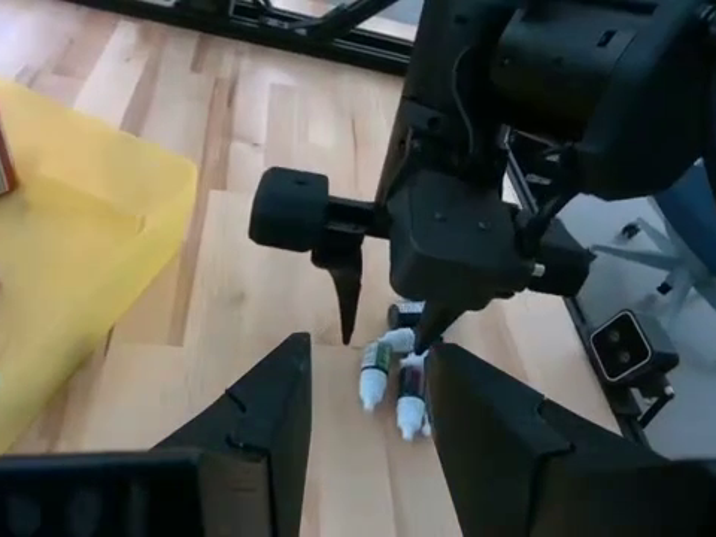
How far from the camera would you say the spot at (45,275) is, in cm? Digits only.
30.6
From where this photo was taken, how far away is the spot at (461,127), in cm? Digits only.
22.6
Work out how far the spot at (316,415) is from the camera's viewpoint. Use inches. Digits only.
11.8
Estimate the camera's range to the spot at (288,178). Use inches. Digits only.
10.2
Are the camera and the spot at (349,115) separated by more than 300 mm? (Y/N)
Y.
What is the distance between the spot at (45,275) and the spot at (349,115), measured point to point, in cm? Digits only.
35.3
